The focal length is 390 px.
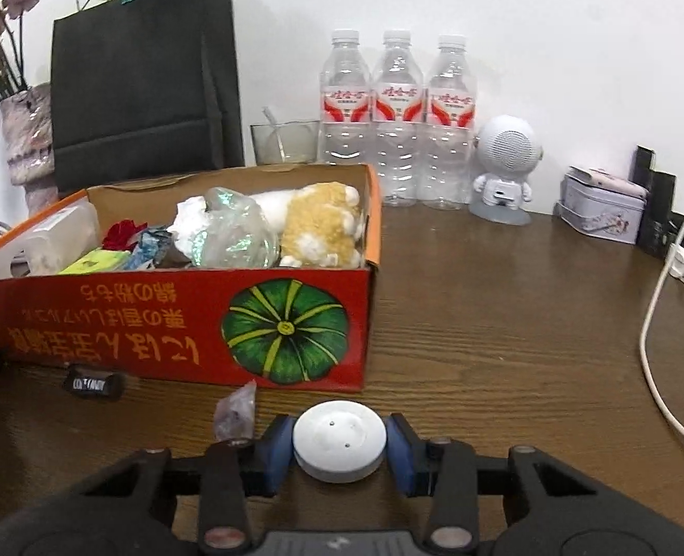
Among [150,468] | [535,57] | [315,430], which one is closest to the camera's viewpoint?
[150,468]

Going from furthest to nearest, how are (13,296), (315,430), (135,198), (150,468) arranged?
(135,198)
(13,296)
(315,430)
(150,468)

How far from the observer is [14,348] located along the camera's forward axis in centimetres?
19.5

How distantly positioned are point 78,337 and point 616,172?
2.159 feet

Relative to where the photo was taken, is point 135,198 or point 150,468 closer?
point 150,468

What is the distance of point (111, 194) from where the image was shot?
0.375m

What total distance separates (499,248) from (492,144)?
0.468 feet

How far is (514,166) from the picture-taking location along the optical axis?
42.4cm

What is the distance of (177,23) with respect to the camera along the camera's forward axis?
1.134 feet

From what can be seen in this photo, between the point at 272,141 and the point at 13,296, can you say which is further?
the point at 272,141

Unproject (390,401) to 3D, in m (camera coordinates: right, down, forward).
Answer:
(0.024, 0.062, 0.186)

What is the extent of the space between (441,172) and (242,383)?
1.261 feet

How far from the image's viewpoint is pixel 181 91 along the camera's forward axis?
38.0cm

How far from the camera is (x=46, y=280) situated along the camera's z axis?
0.540ft

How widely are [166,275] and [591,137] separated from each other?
56.2cm

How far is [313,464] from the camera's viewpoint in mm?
138

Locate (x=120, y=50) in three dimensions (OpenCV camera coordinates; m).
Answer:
(-0.270, -0.297, 0.361)

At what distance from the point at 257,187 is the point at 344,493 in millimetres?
303

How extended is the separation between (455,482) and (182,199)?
38.1cm

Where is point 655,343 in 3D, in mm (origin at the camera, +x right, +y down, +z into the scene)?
(247, 41, 225)

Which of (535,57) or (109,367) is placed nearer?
(109,367)

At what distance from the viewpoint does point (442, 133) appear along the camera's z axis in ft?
1.426

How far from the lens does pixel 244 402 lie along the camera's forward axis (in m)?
0.171
